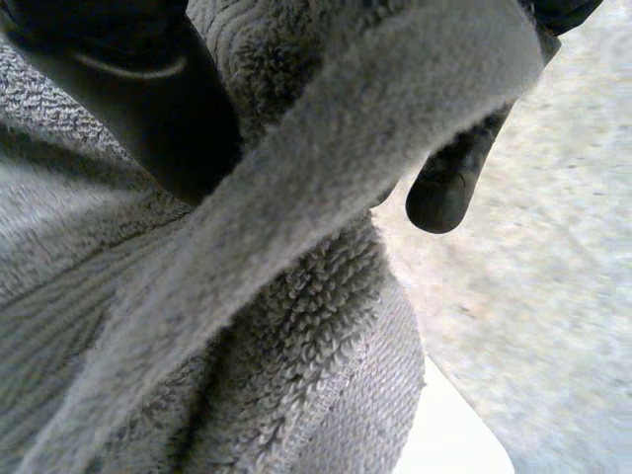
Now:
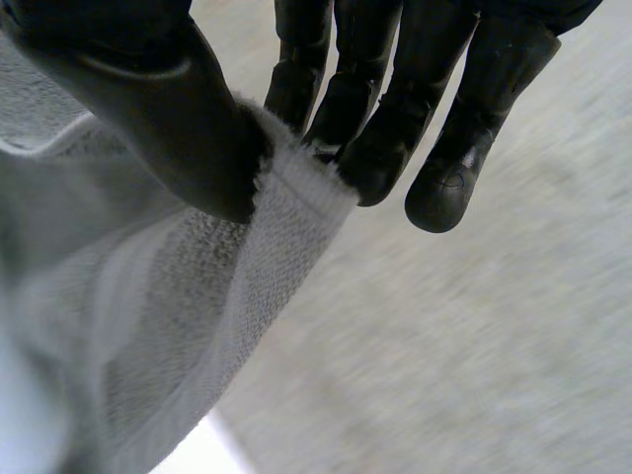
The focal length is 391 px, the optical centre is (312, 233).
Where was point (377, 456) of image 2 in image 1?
[499, 300]
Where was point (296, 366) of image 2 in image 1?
[427, 236]
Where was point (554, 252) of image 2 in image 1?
out of view
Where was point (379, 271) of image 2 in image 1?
[498, 151]
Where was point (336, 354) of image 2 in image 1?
[461, 223]
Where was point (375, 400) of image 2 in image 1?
[497, 258]
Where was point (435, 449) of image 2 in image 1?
[550, 293]
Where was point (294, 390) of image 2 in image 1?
[427, 254]
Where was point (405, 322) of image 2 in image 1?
[523, 193]
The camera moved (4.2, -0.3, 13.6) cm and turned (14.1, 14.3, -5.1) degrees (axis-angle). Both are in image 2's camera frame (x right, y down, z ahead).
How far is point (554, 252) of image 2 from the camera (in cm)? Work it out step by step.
Match in image 1: out of view, so can't triangulate
Estimated depth ≈ 48.2 cm
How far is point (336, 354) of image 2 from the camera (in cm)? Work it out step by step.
Match in image 1: (461, 223)
Lens distortion: small
With the camera's turn undone = (461, 223) rotated by (-14.1, -14.3, 5.1) degrees = (355, 327)
Shift in y = 327 - 354 = -27 px
Pixels from centre = 327 - 233 = 94 px
Depth = (focal length × move down - pixels from centre × move ahead) / shift = (391 × (-0.3) - 94 × 13.6) / (-27) = (-117.3 - 1278.4) / (-27) = -1395.7 / (-27) = 51.7 cm
